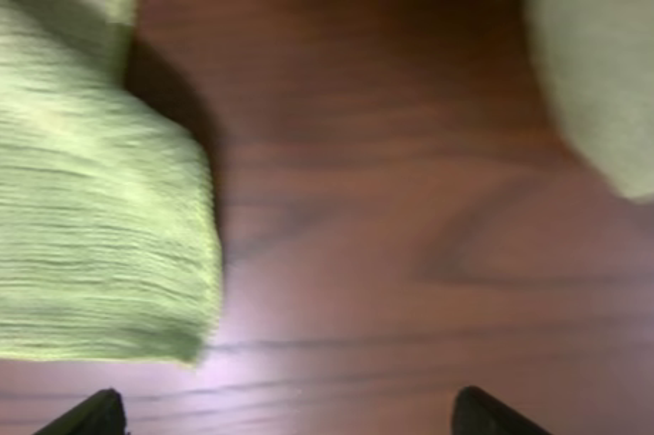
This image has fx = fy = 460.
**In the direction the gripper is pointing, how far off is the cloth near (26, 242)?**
9.5 cm

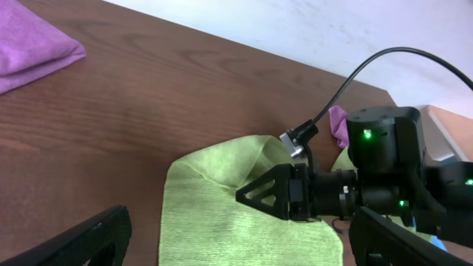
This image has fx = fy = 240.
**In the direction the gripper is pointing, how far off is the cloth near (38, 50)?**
24.7 cm

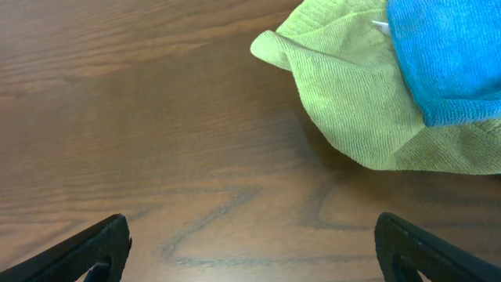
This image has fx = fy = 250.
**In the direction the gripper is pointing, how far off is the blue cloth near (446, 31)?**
13.9 cm

